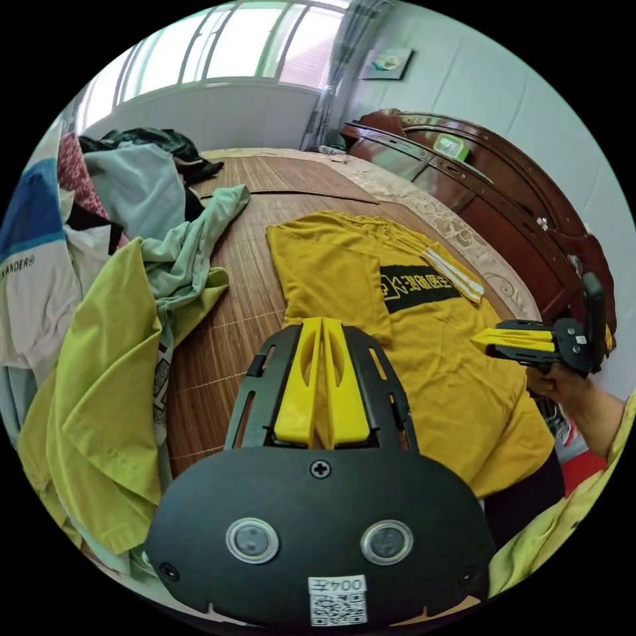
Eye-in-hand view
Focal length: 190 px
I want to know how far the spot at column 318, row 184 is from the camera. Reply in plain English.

Around 21.2 inches.

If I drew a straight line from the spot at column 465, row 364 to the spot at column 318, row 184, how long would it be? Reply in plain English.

roughly 26.2 inches

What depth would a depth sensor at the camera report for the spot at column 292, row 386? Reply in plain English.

Around 3.1 inches.

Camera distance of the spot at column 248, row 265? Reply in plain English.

The camera is 10.2 inches from the spot at column 248, row 265.

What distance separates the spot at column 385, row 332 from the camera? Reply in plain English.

9.4 inches.

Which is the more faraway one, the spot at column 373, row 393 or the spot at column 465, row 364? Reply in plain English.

Looks like the spot at column 465, row 364.

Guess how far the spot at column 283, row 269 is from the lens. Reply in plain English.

Close to 10.1 inches.

